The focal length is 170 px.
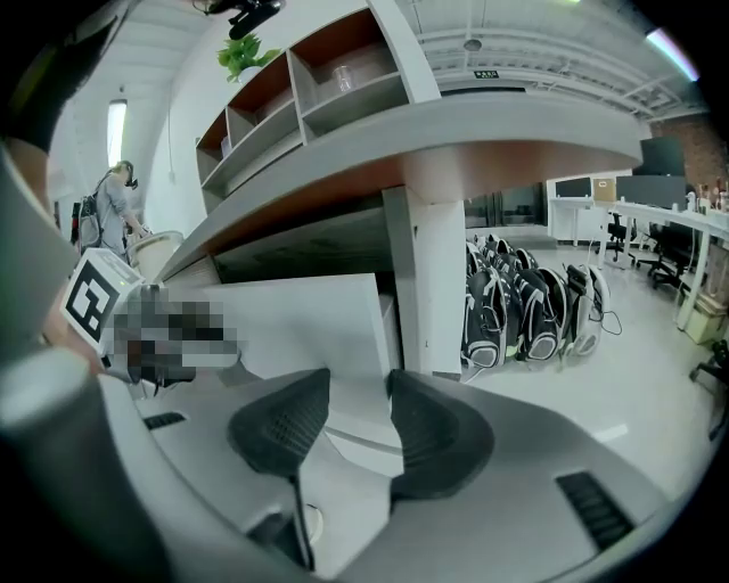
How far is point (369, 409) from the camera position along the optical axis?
0.114m

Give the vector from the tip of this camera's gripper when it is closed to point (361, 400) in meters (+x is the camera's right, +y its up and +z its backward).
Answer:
(0.005, -0.029, -0.006)

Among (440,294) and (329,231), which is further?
(440,294)

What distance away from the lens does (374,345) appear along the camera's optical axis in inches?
3.77

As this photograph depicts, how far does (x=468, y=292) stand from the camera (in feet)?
2.050

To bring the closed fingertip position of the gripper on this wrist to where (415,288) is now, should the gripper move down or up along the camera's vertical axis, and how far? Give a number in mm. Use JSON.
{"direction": "up", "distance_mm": 53}

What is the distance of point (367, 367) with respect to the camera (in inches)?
3.99

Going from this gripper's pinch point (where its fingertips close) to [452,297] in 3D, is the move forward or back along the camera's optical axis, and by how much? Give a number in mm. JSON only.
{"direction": "forward", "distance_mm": 372}

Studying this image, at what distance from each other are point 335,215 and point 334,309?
0.052 m

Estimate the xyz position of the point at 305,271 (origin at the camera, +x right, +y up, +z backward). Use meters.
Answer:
(-0.047, 0.013, -0.133)

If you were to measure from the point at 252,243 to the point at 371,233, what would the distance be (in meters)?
0.102

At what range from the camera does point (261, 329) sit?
123 millimetres

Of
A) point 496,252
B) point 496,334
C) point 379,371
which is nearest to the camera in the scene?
point 379,371

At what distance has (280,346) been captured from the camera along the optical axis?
4.76 inches

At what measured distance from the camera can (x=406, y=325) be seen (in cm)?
11.1

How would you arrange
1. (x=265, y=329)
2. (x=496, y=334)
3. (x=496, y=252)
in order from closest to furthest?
(x=265, y=329)
(x=496, y=334)
(x=496, y=252)

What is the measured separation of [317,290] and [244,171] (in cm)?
79.8

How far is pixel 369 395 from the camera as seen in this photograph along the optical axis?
0.109 meters

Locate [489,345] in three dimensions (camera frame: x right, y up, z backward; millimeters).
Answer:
(486, -225, -565)

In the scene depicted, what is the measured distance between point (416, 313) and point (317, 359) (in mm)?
73

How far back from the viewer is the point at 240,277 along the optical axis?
0.173m

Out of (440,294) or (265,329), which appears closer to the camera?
(265,329)

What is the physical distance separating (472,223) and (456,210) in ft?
8.948

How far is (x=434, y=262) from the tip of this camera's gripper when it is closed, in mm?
420

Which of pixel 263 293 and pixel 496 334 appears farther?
pixel 496 334

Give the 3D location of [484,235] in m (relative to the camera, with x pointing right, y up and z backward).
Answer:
(1.905, 0.840, -2.335)

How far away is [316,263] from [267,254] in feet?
0.157
